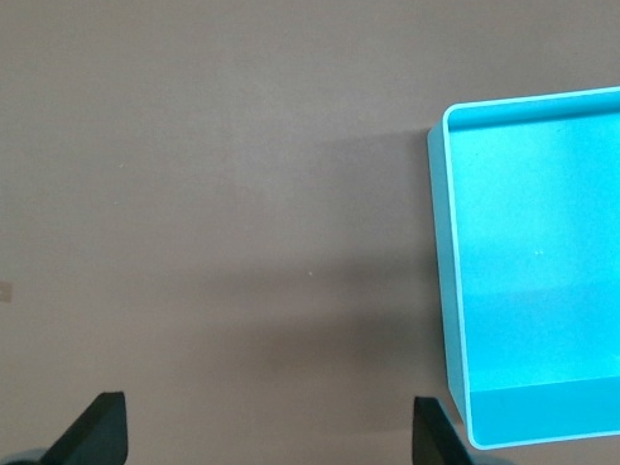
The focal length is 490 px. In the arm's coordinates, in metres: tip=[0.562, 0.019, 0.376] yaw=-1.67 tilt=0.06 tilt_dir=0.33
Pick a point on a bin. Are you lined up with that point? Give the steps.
Bin: pixel (452, 306)
Going straight down, the gripper lands at: (301, 263)
Error right in the picture ≈ 0.149 m
Error up in the picture ≈ -0.036 m
Picture right, in the arm's axes = (cos(yaw), sin(yaw)) = (cos(-1.67), sin(-1.67)) = (-0.099, -0.995)
Picture up, in the arm's axes = (-sin(yaw), cos(yaw)) = (0.995, -0.099)
Move = error right × picture right + error up × picture up = 0.149 × (-0.099, -0.995) + (-0.036) × (0.995, -0.099) = (-0.051, -0.145) m
Target = tip + move = (0.562, 0.019) + (-0.051, -0.145) = (0.511, -0.126) m
Length of the move = √((-0.051)² + (-0.145)²) = 0.154 m
Lined up (within 0.02 m)? 0.154 ≥ 0.02, so no
